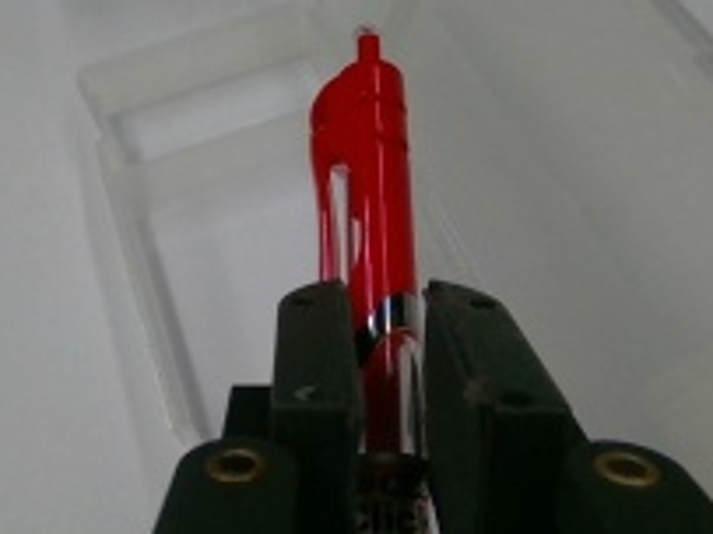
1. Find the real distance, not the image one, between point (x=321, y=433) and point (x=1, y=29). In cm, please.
23.8 centimetres
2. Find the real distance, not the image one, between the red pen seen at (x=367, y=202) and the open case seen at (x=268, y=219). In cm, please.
11.2 centimetres
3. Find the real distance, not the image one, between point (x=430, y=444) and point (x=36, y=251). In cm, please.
15.6 centimetres
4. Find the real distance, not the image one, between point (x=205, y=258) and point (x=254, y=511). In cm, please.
14.7 centimetres
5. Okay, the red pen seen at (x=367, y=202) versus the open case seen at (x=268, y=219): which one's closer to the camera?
The red pen
